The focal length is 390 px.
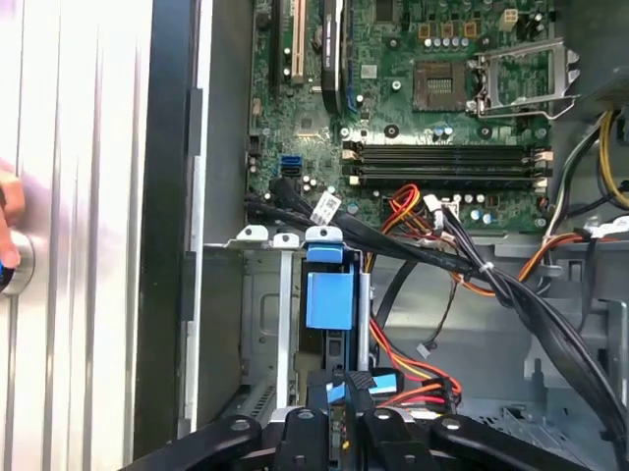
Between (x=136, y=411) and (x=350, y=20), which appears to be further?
(x=350, y=20)

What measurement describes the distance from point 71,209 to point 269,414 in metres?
0.28

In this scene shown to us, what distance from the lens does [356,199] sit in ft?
1.07

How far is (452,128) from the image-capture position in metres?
0.32

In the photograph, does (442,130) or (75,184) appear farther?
(75,184)

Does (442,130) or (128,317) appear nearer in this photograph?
(442,130)

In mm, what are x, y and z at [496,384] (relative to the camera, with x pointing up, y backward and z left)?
(-122, -326, -156)

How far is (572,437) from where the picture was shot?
277mm

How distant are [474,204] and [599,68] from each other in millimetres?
121

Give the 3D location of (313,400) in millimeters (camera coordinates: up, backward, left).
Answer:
(-54, -131, 0)

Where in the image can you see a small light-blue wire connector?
[378, 384]

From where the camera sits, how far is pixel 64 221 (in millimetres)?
374

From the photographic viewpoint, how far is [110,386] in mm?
363

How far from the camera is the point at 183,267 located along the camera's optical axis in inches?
7.02

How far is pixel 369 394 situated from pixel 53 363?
1.188 feet

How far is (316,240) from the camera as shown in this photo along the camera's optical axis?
0.18 metres

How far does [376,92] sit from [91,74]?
0.28 metres

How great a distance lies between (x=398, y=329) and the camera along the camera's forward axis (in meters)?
0.34
